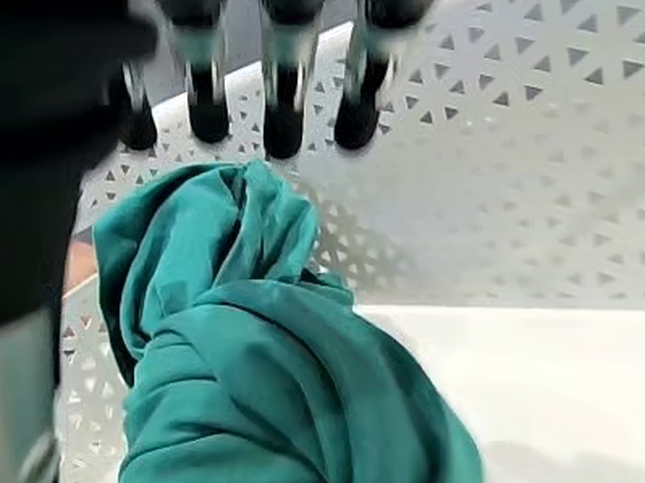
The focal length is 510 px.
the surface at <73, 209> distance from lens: 63 mm
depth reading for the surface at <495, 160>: 247 mm
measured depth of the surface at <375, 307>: 329 mm
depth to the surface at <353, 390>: 94 mm
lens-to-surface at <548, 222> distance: 251 mm
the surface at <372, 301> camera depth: 336 mm
